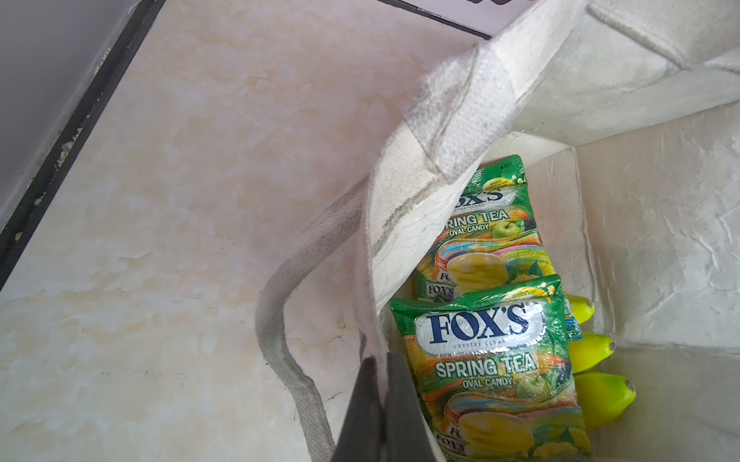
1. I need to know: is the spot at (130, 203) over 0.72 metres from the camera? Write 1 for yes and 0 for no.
0
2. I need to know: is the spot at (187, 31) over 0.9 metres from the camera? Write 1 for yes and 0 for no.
0
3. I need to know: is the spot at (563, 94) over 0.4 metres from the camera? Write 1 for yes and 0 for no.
0
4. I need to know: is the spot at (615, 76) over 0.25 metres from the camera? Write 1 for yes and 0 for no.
0
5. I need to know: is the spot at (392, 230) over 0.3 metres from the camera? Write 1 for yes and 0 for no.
0
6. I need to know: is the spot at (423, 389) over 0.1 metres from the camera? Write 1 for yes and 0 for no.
1
